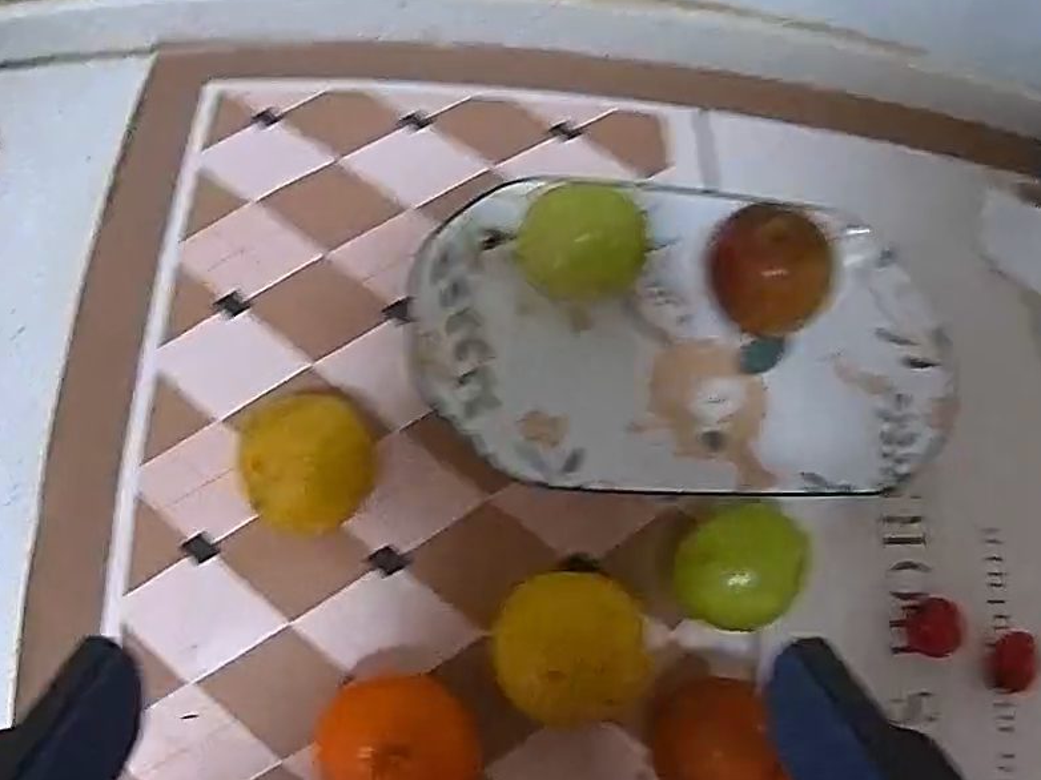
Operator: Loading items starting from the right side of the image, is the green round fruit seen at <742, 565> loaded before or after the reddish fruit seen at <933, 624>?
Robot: After
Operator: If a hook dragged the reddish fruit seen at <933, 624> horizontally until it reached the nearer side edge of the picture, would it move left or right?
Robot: Right
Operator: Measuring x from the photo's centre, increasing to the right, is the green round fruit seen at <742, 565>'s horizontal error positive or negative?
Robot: Positive
